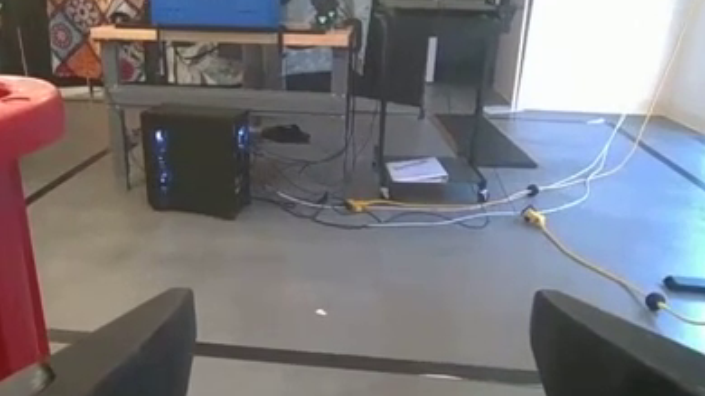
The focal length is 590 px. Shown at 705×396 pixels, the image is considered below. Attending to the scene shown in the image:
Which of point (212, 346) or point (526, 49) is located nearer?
point (212, 346)

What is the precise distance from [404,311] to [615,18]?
12.131ft

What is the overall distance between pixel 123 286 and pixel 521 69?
12.576 ft

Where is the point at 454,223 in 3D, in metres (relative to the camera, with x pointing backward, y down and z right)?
(-2.821, 0.121, 0.472)

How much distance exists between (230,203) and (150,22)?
88.4cm

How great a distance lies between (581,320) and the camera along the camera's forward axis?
0.305ft

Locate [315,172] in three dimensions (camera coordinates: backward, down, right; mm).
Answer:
(-3181, -133, -205)

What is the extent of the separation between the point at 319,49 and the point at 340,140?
470 millimetres

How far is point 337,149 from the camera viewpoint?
3128 millimetres

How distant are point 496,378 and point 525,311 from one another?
43.0 cm

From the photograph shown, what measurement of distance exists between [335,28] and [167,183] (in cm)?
108.0

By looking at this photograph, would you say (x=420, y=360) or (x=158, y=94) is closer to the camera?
(x=420, y=360)

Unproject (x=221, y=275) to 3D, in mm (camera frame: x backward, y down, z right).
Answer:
(-2217, 297, -503)

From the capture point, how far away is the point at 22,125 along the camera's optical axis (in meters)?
0.185

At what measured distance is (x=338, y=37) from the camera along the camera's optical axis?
268.0 centimetres

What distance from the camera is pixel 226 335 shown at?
6.086ft

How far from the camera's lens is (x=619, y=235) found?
2.780 m

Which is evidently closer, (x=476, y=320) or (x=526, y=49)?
(x=476, y=320)

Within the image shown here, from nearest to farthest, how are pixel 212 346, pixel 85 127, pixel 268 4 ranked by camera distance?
pixel 212 346 → pixel 268 4 → pixel 85 127

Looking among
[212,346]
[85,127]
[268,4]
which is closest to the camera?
[212,346]

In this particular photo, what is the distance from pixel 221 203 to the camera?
275.3 centimetres

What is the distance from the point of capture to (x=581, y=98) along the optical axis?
495.0 centimetres

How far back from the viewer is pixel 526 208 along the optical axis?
9.828ft
